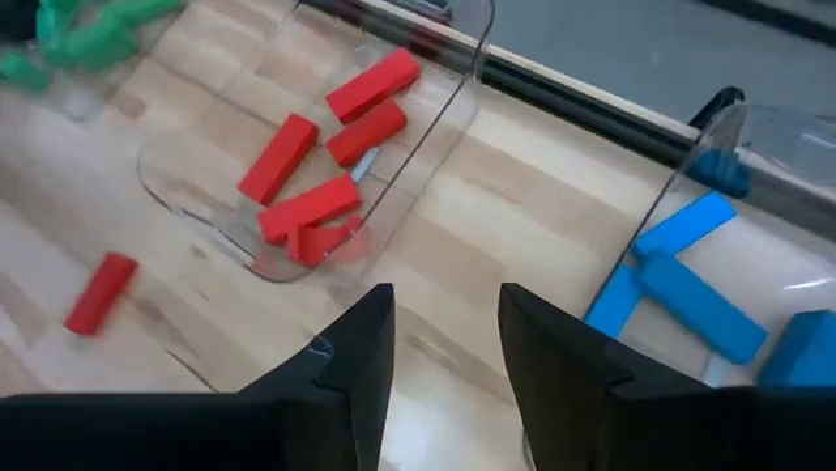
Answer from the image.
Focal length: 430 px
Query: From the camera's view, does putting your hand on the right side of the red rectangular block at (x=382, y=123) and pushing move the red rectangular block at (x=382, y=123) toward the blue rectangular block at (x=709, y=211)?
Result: no
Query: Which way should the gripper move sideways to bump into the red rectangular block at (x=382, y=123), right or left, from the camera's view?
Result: left
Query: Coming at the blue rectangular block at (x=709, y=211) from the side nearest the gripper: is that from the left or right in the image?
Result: left
